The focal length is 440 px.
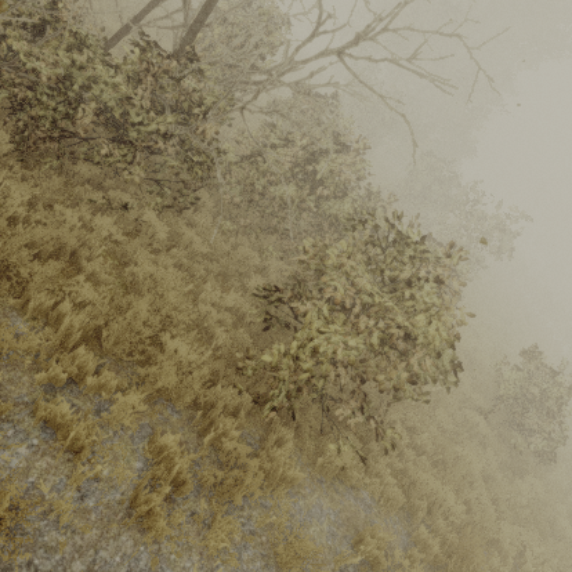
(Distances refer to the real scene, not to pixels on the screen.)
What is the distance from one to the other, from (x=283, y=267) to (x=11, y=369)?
16.7 ft

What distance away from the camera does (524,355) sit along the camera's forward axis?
10.6 metres

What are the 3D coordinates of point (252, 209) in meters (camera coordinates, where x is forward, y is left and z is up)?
(9.33, 0.66, 1.65)

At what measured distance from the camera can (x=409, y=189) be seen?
68.7 ft

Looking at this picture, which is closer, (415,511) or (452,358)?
(452,358)

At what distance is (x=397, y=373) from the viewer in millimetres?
5719

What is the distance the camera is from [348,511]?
620 centimetres

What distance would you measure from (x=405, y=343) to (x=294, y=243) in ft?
12.0

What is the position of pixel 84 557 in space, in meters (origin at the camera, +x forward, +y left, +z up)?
(4.06, 1.56, -2.14)

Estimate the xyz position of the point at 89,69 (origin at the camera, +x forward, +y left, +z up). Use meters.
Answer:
(6.15, 2.65, 2.98)

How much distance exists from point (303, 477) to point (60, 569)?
2629 mm

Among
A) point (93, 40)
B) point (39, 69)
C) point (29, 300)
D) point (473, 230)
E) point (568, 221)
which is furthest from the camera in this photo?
point (568, 221)

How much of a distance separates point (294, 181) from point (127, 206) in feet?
11.2

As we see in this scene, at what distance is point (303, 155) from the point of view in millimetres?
9207

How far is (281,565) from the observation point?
16.5 ft

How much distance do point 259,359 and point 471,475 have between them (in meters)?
5.39

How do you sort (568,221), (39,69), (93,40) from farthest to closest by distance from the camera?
(568,221)
(93,40)
(39,69)

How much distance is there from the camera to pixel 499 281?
26940 millimetres

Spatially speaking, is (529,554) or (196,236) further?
(529,554)

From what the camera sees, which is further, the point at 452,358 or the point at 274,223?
the point at 274,223

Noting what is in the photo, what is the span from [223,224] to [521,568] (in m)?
8.20

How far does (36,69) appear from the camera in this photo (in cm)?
587

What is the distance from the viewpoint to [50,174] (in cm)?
680
